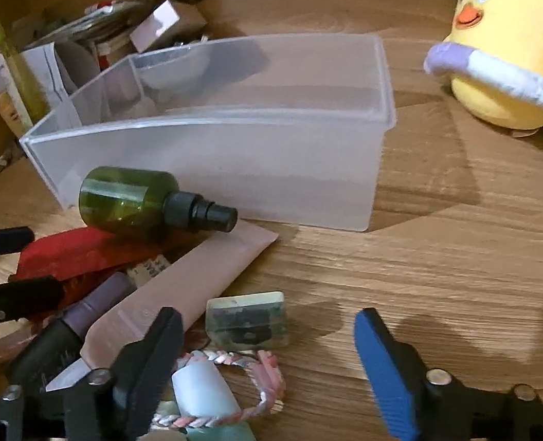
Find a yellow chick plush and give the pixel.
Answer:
[518, 48]

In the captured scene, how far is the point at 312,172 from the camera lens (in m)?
0.156

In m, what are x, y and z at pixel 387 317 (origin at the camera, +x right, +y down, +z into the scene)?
(0.056, 0.046, 0.141)

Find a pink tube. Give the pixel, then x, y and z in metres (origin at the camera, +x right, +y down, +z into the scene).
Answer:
[179,294], at (-0.045, 0.036, 0.146)

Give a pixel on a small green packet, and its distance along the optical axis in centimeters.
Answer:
[248,320], 12.8 centimeters

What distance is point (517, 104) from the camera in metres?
0.178

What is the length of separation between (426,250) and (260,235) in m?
0.095

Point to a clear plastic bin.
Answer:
(220, 134)

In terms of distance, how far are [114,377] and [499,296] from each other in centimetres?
17.6

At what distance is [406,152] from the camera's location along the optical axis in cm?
22.7

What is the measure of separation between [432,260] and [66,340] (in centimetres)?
19.2

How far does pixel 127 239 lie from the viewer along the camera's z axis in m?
0.175

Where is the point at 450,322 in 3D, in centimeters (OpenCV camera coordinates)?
(8.7, 4.9, 13.1)

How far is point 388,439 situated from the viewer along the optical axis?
3.96 inches

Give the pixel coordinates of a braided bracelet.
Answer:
(271,379)

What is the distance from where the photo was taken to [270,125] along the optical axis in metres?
0.139

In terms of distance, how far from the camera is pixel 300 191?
168 mm

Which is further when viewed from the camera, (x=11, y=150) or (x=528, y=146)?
(x=11, y=150)

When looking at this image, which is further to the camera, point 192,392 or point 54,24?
point 54,24

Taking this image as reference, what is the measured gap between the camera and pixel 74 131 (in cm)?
16.8

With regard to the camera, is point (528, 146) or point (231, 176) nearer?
point (231, 176)

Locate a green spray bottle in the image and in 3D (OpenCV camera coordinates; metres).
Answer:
[133, 202], at (-0.073, -0.010, 0.159)

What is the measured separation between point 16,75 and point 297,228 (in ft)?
1.329
